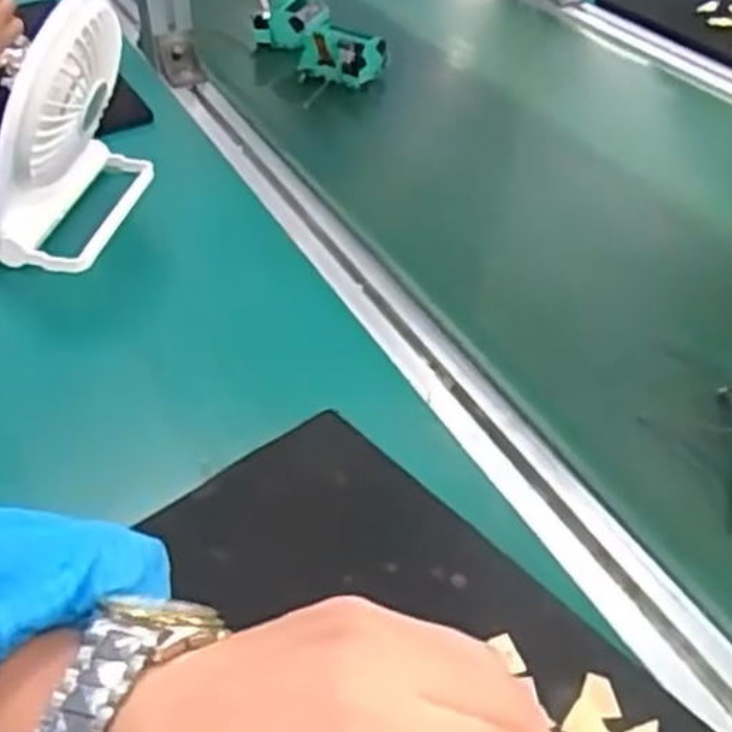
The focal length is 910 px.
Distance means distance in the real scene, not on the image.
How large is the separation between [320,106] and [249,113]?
0.07m

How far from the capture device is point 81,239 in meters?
0.63

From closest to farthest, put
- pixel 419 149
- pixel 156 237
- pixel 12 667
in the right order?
pixel 12 667 → pixel 156 237 → pixel 419 149

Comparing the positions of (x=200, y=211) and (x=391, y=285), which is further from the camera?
(x=200, y=211)

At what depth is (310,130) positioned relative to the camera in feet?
2.54

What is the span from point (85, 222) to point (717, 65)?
1.989ft

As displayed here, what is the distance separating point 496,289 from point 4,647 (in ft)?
1.62

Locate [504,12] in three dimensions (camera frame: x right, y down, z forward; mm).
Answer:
(164, -419, 1043)

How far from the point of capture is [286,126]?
2.565 ft

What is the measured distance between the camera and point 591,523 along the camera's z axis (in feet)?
1.48

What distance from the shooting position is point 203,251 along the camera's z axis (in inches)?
25.21

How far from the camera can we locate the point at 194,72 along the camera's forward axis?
856 mm

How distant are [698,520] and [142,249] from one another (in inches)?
15.97

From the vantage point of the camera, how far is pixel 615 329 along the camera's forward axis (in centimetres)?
66.3

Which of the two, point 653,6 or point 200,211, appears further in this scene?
point 653,6

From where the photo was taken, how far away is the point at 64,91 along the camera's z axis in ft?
1.78

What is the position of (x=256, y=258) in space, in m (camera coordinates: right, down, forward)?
(-0.076, -0.076, 0.633)

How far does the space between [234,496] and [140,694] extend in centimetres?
18.8

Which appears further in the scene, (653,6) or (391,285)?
(653,6)

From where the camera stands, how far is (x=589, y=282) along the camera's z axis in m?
0.67

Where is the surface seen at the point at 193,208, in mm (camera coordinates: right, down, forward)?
(-129, -118, 670)

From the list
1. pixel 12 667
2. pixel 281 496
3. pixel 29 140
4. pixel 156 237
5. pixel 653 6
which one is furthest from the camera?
pixel 653 6

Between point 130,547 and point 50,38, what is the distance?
34.0 cm
